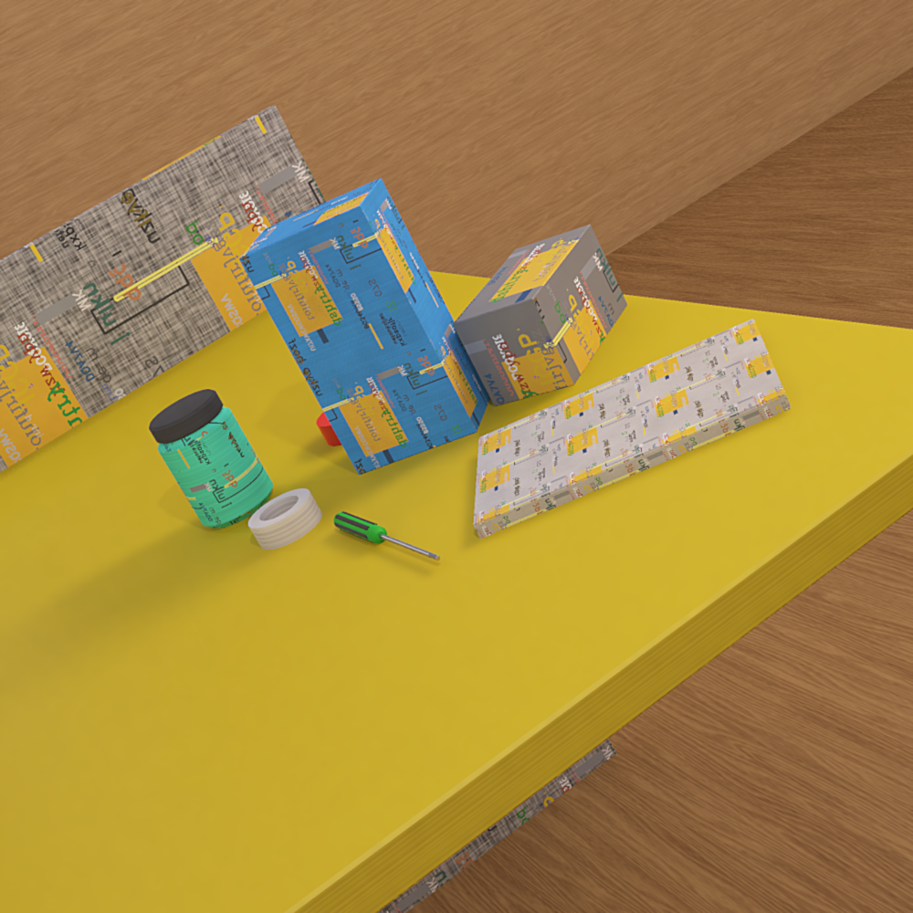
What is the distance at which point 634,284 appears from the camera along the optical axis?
3815mm

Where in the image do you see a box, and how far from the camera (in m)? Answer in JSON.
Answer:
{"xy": [367, 328], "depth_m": 1.126}

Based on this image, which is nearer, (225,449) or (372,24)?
(225,449)

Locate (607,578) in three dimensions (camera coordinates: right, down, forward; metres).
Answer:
(0.082, 0.066, 0.858)

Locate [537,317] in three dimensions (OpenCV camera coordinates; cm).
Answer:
(5.7, -9.9, 112.2)

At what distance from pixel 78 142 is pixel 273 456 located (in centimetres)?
249.5

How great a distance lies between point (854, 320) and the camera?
3.014m

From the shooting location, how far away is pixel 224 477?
119.9cm

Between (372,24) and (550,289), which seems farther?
(372,24)

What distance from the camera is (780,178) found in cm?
401.9

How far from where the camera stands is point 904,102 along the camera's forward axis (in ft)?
13.441

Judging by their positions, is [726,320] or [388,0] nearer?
[726,320]

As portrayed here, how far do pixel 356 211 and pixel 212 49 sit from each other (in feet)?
9.001

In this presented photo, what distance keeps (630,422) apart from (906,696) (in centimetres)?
107.4

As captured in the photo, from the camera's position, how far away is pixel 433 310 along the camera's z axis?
1148 mm

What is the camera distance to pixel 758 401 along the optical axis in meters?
0.944

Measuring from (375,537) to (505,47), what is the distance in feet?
10.098

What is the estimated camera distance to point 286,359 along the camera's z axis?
158.1cm
